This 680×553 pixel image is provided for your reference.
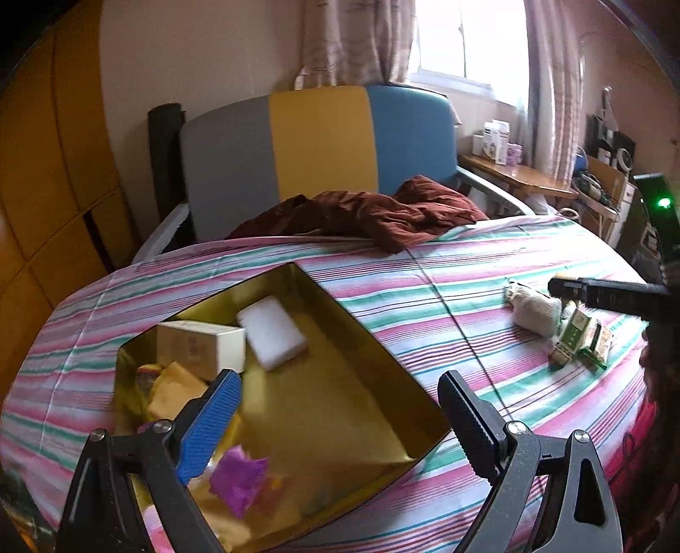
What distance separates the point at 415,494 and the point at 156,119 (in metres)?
1.350

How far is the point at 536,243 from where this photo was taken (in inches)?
18.47

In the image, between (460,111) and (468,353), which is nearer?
(468,353)

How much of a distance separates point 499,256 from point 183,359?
531mm

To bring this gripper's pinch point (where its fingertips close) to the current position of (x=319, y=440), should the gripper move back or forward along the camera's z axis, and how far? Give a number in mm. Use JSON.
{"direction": "forward", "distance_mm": 84}

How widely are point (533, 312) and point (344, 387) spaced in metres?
0.257

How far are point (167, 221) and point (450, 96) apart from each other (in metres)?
1.469

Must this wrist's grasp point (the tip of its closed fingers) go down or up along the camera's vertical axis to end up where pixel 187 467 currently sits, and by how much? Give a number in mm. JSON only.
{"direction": "down", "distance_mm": 17}

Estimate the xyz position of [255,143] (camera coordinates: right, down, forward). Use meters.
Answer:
(-0.304, -0.566, 0.799)

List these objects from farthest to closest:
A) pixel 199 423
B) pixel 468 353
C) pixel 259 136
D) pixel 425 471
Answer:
pixel 259 136 > pixel 468 353 > pixel 425 471 > pixel 199 423

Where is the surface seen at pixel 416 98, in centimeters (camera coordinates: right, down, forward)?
(31.6, -80.8, 79.3)

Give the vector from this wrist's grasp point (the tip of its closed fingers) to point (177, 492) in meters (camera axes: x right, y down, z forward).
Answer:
(-0.038, 0.012, -0.090)

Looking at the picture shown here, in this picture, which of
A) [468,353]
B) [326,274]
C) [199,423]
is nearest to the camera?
[199,423]

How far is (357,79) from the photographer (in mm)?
827

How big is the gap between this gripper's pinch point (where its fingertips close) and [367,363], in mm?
142

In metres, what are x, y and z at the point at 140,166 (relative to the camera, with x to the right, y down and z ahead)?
(-1.011, -0.668, 0.918)

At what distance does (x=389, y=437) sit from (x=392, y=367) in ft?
0.222

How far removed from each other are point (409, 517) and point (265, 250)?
1.505ft

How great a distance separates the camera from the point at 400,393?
0.224 m

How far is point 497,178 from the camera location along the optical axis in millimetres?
915

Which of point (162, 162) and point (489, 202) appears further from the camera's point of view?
point (489, 202)

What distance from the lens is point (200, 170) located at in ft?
2.661

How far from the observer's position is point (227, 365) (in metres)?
0.241

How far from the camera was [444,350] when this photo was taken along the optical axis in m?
0.276

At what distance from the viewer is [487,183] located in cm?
83.3

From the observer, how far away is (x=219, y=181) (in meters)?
0.843

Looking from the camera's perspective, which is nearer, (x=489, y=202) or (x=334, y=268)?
(x=334, y=268)
